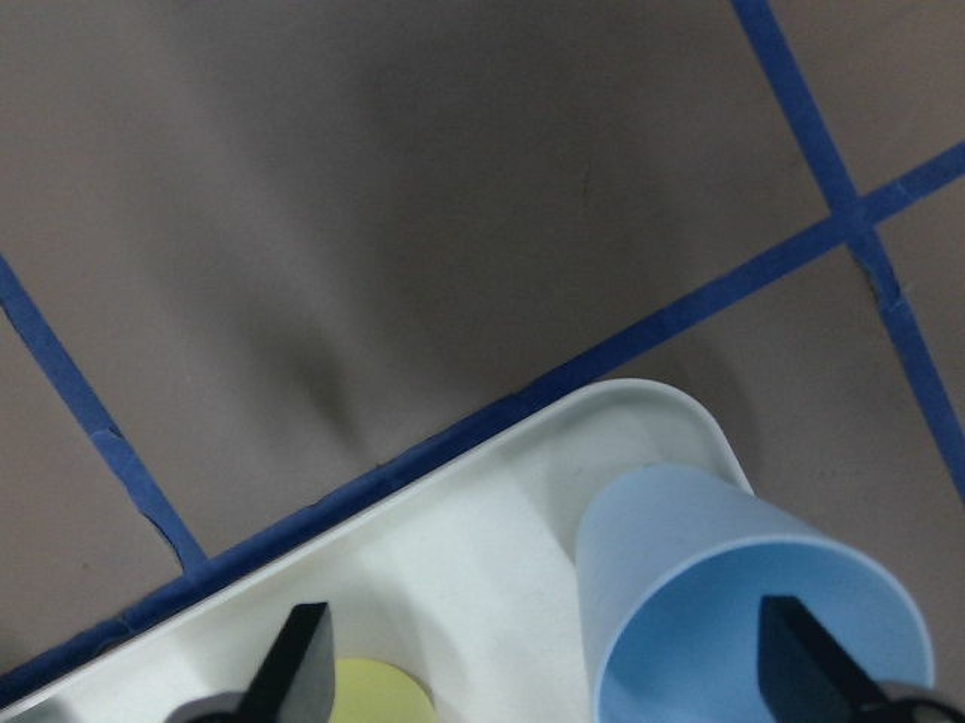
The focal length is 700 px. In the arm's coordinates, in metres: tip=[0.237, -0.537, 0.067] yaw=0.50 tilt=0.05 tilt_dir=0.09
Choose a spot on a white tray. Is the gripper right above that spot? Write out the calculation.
White tray: at (498, 514)
Spot straight below the gripper: (515, 508)
Offset right in the image ~ -0.005 m
Offset up in the image ~ -0.002 m
Image right, in the arm's axes = (cos(yaw), sin(yaw)) = (cos(0.50), sin(0.50)) = (0.878, 0.479)
Image up, in the arm's axes = (-sin(yaw), cos(yaw)) = (-0.479, 0.878)
Move = offset right * image right + offset up * image up = -0.005 * (0.878, 0.479) + (-0.002) * (-0.479, 0.878) = (-0.003, -0.004) m
New position = tip + move = (0.237, -0.537) + (-0.003, -0.004) = (0.234, -0.541) m
Length of the move = sqrt((-0.003)**2 + (-0.004)**2) = 0.005 m
Lined up (within 0.02 m)? 0.005 < 0.02, so yes
